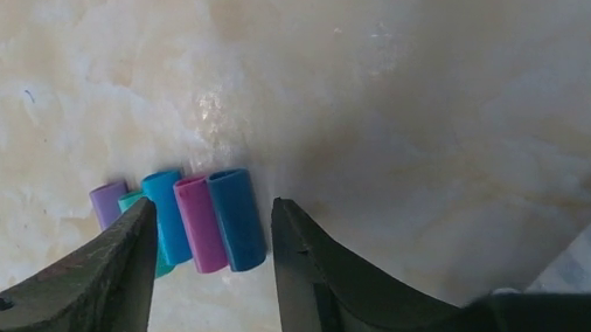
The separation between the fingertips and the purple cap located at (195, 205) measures 1.0 centimetres.
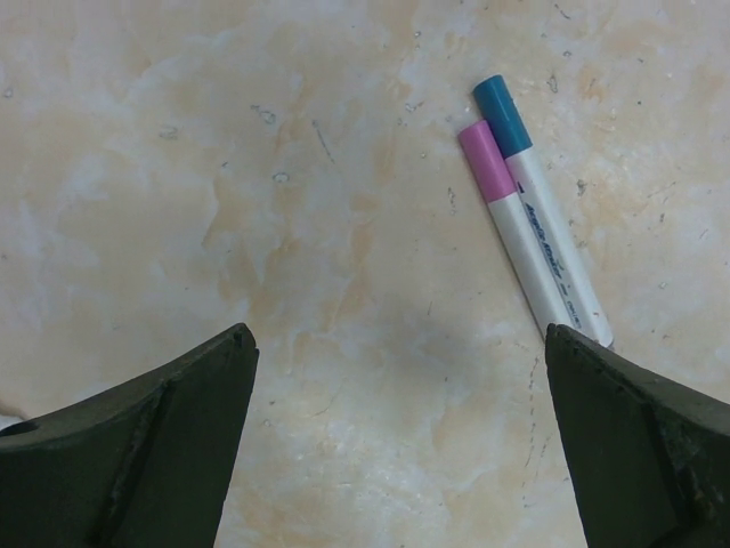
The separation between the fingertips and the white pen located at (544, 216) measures 8.4 centimetres.
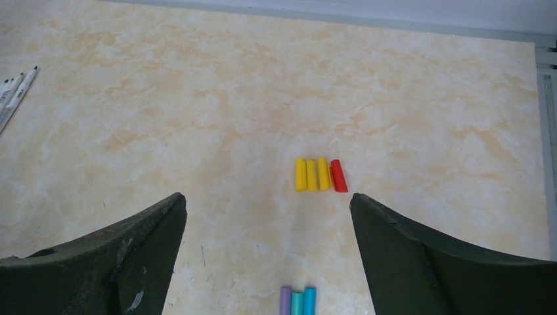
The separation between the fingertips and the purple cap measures 19.9 centimetres.
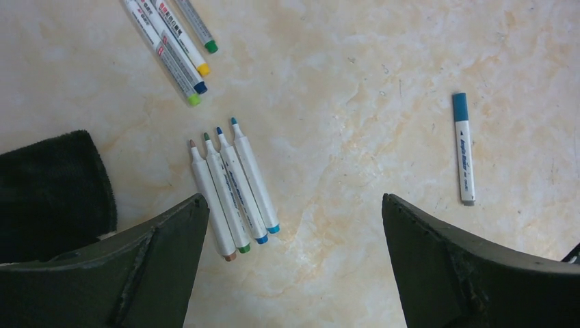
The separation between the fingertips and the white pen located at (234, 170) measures 12.3 centimetres.
